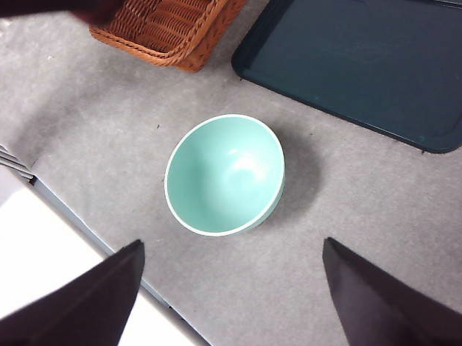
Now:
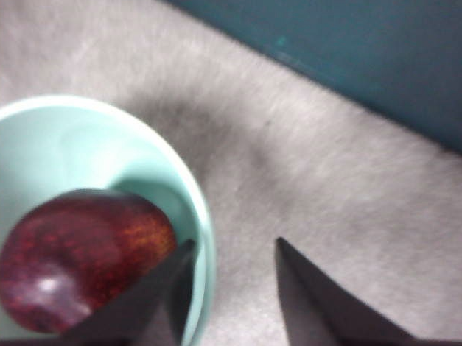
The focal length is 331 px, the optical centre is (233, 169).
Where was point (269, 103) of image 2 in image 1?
[311, 125]
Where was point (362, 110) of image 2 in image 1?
[355, 125]
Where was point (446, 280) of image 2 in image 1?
[399, 199]
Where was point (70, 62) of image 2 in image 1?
[219, 114]
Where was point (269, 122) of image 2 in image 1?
[311, 133]
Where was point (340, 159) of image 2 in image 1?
[345, 147]
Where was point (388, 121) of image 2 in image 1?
[368, 129]
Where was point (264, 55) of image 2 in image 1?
[309, 105]
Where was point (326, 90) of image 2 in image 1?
[338, 118]
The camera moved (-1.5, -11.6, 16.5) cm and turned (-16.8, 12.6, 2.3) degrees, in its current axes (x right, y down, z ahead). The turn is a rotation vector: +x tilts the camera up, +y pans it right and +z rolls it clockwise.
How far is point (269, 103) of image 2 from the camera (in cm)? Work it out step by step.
Same point in image 1: (311, 125)
Lens distortion: small
With the camera's turn undone = (311, 125) rotated by (16.8, -12.6, -2.3) degrees = (236, 20)
Shift in y = 20 − 103 = -83 px
Pixels from centre = 20 − 169 = -149 px
Depth = (focal length × move down − pixels from centre × move ahead) ÷ shift = (331 × (-11.6) − (-149) × 16.5) ÷ (-83) = (-3839.6 − (-2458.5)) ÷ (-83) = -1381.1 ÷ (-83) = 16.6 cm
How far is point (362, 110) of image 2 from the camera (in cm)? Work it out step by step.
Same point in image 1: (355, 125)
Lens distortion: small
With the camera's turn undone = (355, 125) rotated by (16.8, -12.6, -2.3) degrees = (280, 21)
Shift in y = 21 − 110 = -89 px
Pixels from centre = 21 − 169 = -148 px
Depth = (focal length × move down − pixels from centre × move ahead) ÷ shift = (331 × (-11.6) − (-148) × 16.5) ÷ (-89) = (-3839.6 − (-2442)) ÷ (-89) = -1397.6 ÷ (-89) = 15.7 cm
